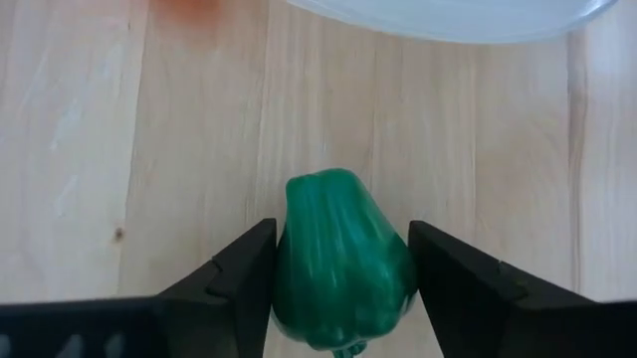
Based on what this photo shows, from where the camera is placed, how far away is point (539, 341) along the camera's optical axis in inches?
2.11

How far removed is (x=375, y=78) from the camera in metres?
0.14

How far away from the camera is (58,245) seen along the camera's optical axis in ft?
0.38

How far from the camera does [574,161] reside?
14.7 centimetres

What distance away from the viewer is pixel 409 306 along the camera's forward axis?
0.10 meters

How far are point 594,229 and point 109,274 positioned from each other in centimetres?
20.4

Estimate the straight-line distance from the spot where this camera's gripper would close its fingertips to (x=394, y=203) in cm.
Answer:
3.3

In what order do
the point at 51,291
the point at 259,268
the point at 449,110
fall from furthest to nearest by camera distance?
the point at 449,110 > the point at 51,291 > the point at 259,268

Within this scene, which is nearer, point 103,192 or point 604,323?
point 604,323

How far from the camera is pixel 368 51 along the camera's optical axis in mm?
138

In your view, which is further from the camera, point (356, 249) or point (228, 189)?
point (228, 189)

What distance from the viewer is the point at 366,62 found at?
0.451ft

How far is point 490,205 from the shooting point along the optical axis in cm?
13.9

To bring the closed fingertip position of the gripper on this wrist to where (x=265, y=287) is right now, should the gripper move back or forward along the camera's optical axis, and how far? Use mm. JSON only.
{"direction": "back", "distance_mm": 25}

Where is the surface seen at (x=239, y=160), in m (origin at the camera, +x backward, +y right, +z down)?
(-0.127, -0.032, -0.009)

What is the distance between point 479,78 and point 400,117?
1.69 inches

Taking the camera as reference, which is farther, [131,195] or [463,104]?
[463,104]

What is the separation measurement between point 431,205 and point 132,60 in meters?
0.13

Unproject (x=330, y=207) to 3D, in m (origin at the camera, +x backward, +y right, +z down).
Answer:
(-0.097, 0.003, 0.008)

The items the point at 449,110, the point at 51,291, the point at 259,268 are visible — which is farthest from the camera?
the point at 449,110

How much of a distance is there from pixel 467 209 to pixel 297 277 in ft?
0.28

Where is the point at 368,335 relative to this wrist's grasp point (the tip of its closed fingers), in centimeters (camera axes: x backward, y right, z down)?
(2.1, 0.3, 2.4)

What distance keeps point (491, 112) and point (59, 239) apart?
0.596ft

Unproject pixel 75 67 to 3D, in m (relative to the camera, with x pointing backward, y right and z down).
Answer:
(-0.122, -0.094, -0.044)

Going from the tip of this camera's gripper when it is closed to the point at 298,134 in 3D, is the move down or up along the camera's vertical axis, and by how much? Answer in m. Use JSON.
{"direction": "up", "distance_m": 0.038}

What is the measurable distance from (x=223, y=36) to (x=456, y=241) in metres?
0.12

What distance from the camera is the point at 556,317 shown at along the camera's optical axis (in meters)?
0.05
